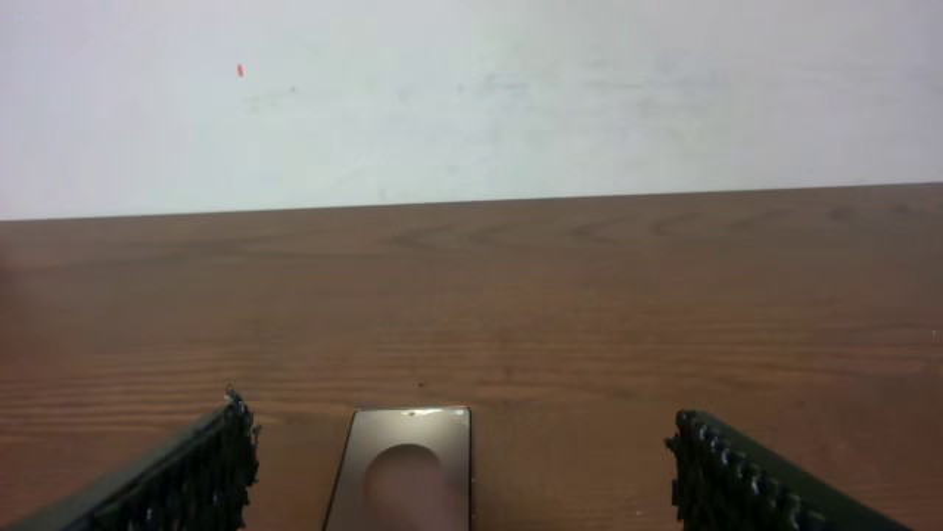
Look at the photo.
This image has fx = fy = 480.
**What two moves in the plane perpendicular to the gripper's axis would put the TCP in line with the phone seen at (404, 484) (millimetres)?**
40 millimetres to the left, 160 millimetres down

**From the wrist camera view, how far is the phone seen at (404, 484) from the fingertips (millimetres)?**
203 millimetres

